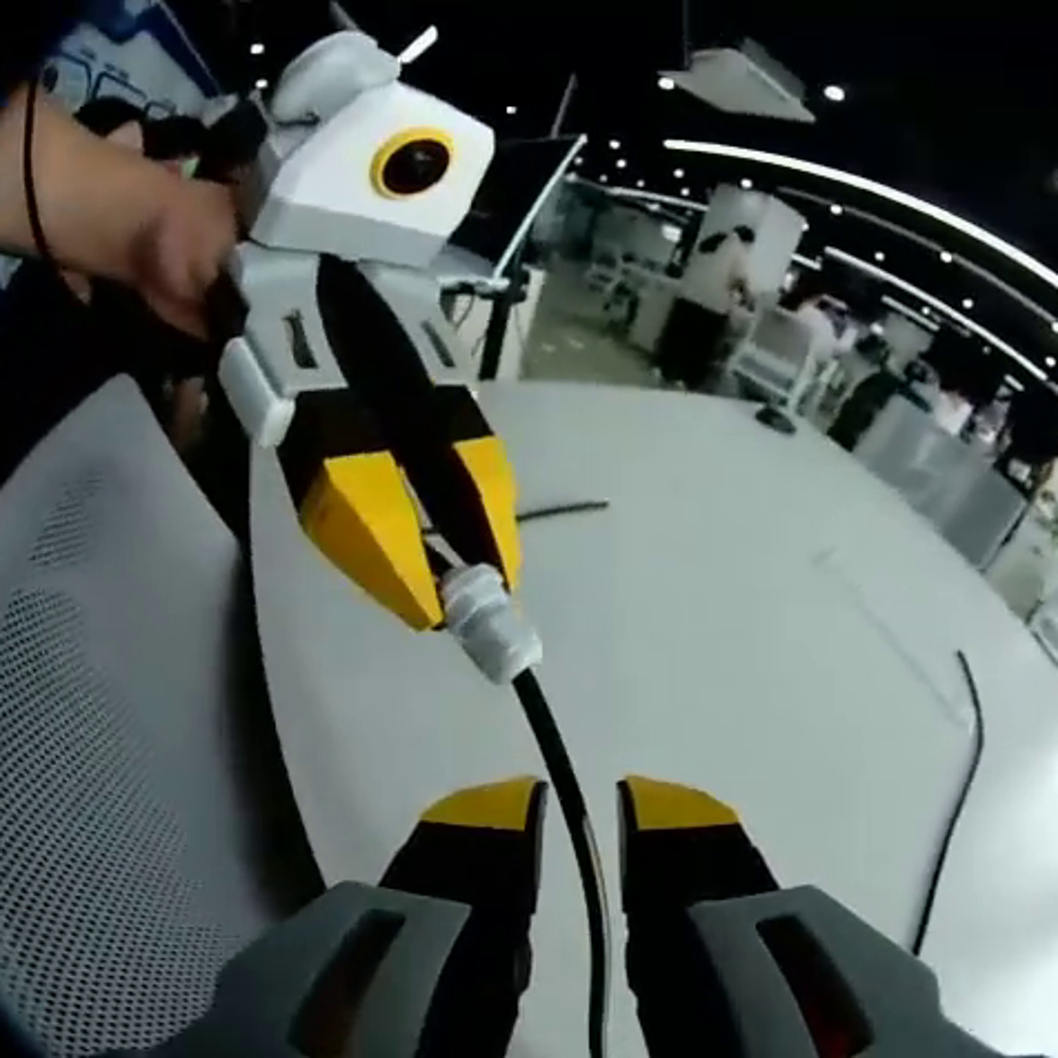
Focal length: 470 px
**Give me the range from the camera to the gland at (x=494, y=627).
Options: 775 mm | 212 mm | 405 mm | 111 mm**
111 mm

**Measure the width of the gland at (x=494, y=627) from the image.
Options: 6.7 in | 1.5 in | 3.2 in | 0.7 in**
0.7 in

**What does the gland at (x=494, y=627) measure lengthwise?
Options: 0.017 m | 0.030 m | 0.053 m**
0.030 m

